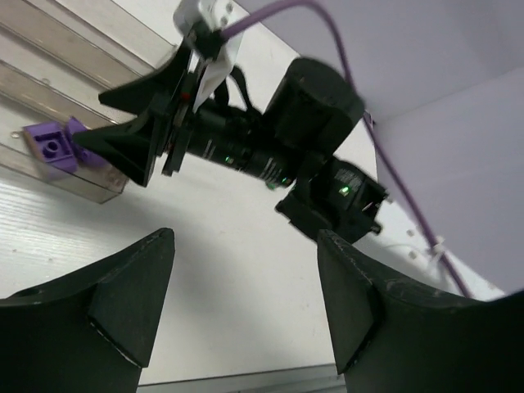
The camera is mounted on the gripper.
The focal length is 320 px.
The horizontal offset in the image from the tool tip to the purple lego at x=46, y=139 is 23.2 cm left.
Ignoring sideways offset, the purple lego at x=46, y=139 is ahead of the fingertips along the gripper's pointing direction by 19.5 cm.
